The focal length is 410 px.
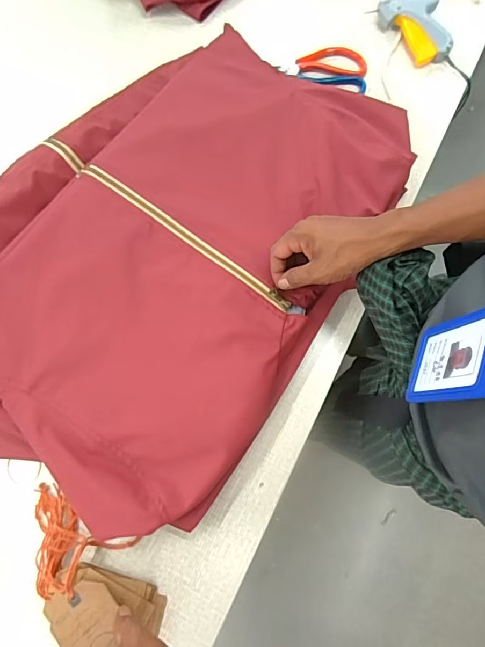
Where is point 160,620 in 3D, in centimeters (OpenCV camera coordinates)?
(-8.8, 32.5, 44.6)

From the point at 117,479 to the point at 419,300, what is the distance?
36.0cm

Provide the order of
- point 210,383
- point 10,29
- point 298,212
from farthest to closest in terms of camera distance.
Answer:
point 10,29, point 298,212, point 210,383

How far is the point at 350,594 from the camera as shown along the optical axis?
1.135m

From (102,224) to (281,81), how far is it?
309mm

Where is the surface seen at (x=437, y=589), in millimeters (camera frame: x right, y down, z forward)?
(546, 740, 1103)

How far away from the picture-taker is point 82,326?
45.4 cm

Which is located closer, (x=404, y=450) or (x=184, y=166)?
(x=404, y=450)

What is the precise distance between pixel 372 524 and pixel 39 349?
1.093 meters

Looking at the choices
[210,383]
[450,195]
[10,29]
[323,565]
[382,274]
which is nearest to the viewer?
[450,195]

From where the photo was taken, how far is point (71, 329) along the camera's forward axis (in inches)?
17.77

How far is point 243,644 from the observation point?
1.094 metres

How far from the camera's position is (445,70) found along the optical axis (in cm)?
62.4

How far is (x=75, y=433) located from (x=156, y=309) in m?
0.156

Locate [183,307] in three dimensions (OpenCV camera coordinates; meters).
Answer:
(-0.066, -0.018, 0.475)

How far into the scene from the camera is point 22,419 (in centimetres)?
43.2

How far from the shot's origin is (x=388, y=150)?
0.521 m

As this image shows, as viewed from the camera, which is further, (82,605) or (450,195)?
(82,605)

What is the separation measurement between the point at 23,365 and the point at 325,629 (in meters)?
1.149

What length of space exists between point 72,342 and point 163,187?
21.7 centimetres

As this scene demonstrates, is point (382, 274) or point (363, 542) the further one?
point (363, 542)

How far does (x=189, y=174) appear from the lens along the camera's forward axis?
517 mm

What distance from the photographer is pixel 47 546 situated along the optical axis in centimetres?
45.2
